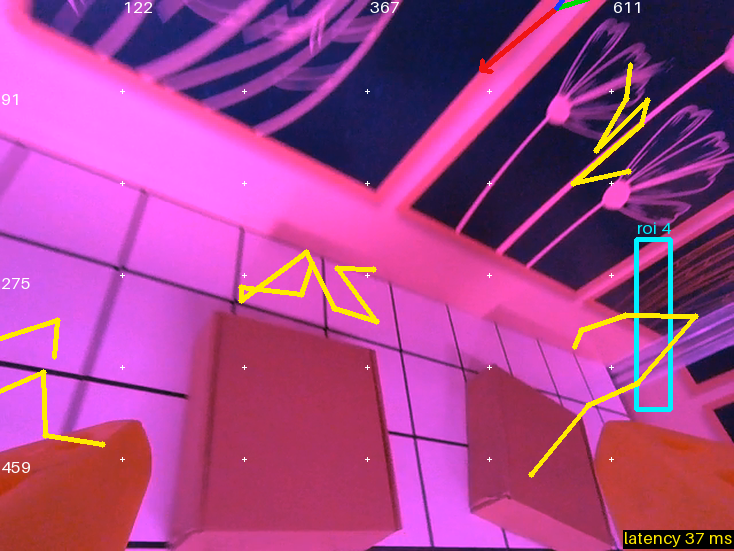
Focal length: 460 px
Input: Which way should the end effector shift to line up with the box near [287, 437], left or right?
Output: Left.
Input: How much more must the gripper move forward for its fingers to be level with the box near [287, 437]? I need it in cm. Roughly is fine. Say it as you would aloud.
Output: Seventeen centimetres.
